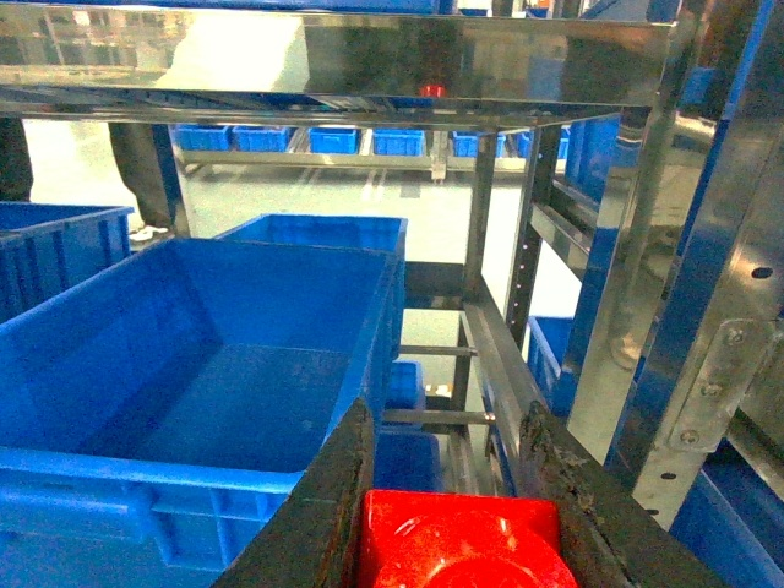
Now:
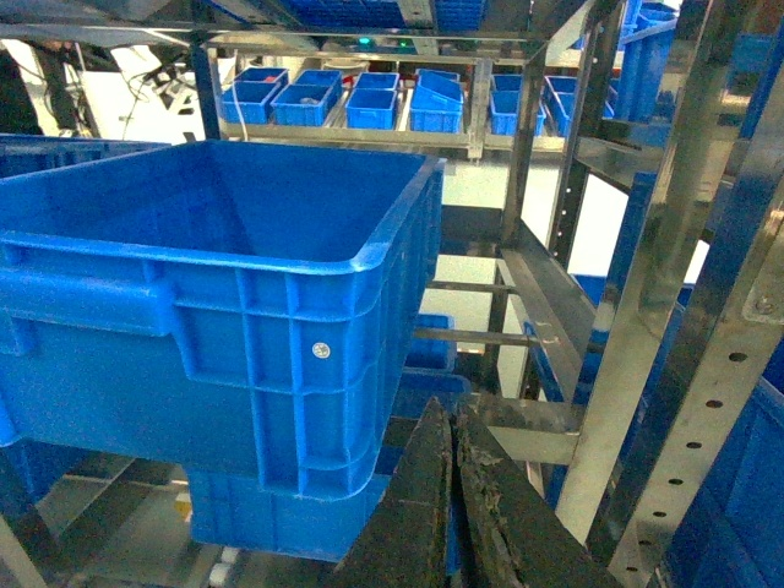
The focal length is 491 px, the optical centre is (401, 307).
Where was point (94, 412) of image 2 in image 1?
[72, 586]
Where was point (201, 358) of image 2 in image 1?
[178, 548]
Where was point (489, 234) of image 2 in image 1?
[452, 288]
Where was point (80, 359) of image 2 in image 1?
[58, 546]
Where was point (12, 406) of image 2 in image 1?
out of view
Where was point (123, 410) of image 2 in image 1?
[101, 585]
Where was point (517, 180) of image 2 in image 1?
[477, 239]
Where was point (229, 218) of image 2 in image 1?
[196, 309]
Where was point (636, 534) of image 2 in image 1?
out of view
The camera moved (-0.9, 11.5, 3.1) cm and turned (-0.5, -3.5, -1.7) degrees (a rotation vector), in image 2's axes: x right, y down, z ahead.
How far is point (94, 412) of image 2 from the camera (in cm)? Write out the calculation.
Match in image 1: (72, 586)
Lens distortion: small
Without the rotation = (72, 586) rotated by (0.5, 3.5, 1.7) degrees = (108, 561)
Disparity in y = 561 − 412 = 149 px
Pixels from centre = 561 − 307 = 254 px
Depth = (focal length × move down − pixels from centre × move ahead) ÷ disparity = (491 × 11.5 − 254 × 3.1) ÷ 149 = (5646.5 − 787.4) ÷ 149 = 4859.1 ÷ 149 = 32.6 cm
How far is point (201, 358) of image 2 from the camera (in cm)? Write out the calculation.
Match in image 1: (178, 548)
Lens distortion: small
Without the rotation = (178, 548) rotated by (0.5, 3.5, 1.7) degrees = (207, 531)
Disparity in y = 531 − 358 = 173 px
Pixels from centre = 531 − 307 = 224 px
Depth = (focal length × move down − pixels from centre × move ahead) ÷ disparity = (491 × 11.5 − 224 × 3.1) ÷ 173 = (5646.5 − 694.4) ÷ 173 = 4952.1 ÷ 173 = 28.6 cm
